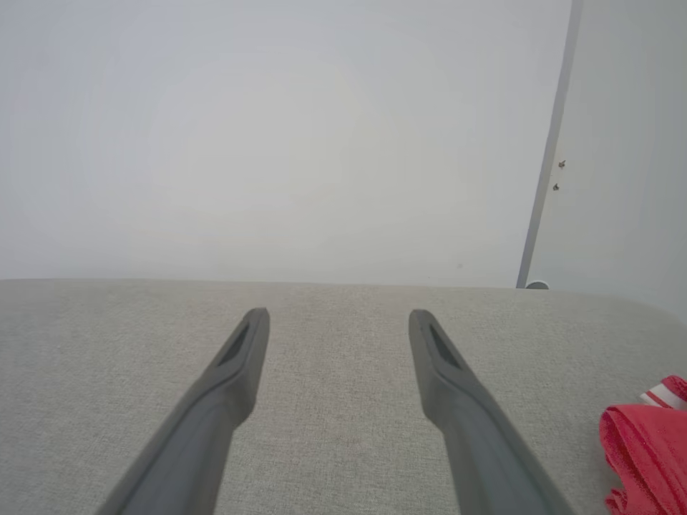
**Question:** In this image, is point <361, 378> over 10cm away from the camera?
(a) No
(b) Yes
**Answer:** (b)

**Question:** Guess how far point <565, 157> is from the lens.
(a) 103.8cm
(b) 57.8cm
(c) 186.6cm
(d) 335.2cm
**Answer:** (b)

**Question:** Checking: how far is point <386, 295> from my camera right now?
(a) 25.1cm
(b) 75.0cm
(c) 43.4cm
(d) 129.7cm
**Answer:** (c)

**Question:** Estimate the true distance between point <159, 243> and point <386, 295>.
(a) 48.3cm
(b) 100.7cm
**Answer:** (a)

